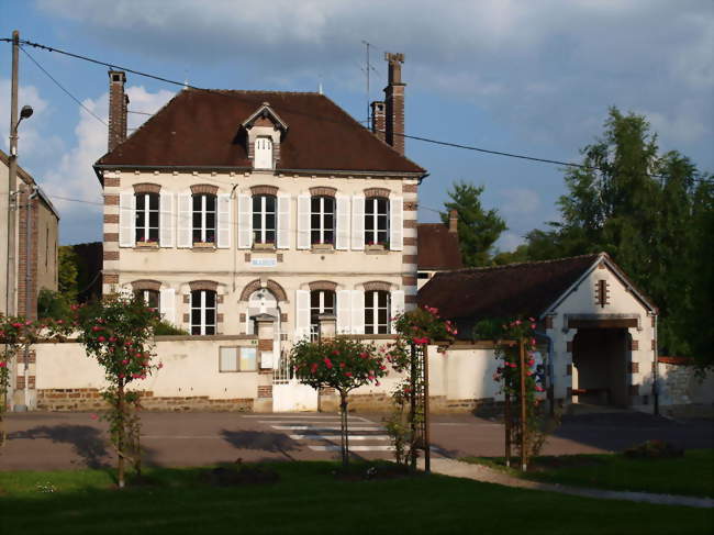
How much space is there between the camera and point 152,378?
938 inches

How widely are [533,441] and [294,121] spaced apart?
18.7 meters

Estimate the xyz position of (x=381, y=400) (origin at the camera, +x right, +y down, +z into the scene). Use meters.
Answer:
(0.68, 3.64, 25.53)

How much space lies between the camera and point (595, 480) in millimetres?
14258

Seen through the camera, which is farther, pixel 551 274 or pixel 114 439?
pixel 551 274

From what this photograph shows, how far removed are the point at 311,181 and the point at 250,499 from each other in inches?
762

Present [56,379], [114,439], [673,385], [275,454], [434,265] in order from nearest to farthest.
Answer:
[114,439], [275,454], [56,379], [673,385], [434,265]

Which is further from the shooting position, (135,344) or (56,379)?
(56,379)

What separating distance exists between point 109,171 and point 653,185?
26465 millimetres

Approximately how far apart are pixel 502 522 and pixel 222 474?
529 centimetres

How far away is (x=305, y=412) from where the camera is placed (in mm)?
24719

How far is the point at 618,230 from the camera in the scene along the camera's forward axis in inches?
1757

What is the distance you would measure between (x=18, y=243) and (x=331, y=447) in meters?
12.5

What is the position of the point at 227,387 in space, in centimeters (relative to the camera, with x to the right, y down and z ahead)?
(-338, 313, 2439)

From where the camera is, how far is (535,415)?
16.9 metres

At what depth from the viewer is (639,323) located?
92.3 ft

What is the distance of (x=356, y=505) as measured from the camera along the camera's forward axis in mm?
11727

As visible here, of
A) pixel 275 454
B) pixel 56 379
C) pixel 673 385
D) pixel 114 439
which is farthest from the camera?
pixel 673 385

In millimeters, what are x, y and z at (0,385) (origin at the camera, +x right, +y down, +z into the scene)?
(-5848, 1928, 15297)

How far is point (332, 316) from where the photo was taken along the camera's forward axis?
2512cm

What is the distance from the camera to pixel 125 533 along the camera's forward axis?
32.1 ft

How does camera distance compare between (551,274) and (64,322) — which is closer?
(64,322)

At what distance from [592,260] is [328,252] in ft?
28.2
